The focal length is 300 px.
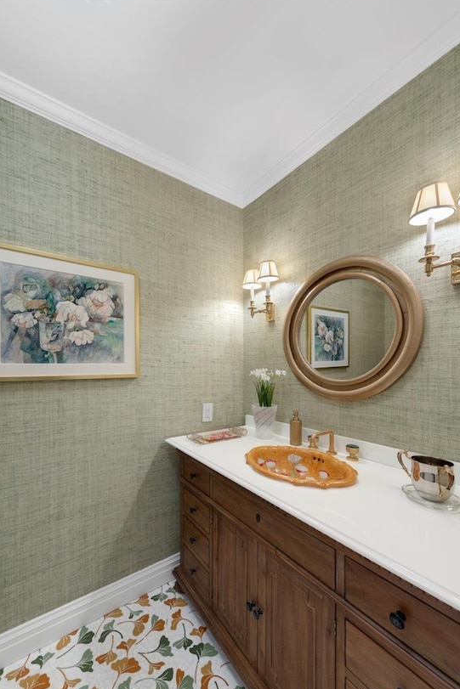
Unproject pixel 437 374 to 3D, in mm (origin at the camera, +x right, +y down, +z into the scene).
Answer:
(850, 130, 1237)

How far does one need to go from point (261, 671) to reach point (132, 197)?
7.83 ft

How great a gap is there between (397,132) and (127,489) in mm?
2272

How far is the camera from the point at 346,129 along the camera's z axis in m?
1.67

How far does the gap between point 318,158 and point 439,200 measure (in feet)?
2.86

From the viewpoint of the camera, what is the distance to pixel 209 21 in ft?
4.20

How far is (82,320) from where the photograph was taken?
1622mm

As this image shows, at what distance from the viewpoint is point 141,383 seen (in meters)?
1.81

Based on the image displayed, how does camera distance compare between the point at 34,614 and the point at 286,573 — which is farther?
the point at 34,614

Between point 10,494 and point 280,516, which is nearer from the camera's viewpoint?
point 280,516

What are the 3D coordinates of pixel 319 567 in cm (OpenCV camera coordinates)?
(28, 71, 91)

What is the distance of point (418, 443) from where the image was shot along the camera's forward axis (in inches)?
49.8

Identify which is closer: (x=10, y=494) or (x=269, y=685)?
(x=269, y=685)

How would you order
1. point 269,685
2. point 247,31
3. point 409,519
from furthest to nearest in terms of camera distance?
1. point 247,31
2. point 269,685
3. point 409,519

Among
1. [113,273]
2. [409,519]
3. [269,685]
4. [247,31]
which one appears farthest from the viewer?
[113,273]

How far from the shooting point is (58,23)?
128 centimetres

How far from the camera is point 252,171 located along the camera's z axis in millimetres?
2111

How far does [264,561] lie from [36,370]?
1345 mm

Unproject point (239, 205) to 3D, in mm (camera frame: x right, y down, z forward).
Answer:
(71, -1021, 2357)

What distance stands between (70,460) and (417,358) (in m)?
1.75

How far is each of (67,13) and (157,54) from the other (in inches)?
13.4

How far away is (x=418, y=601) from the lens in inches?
26.3

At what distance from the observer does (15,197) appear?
1.50m
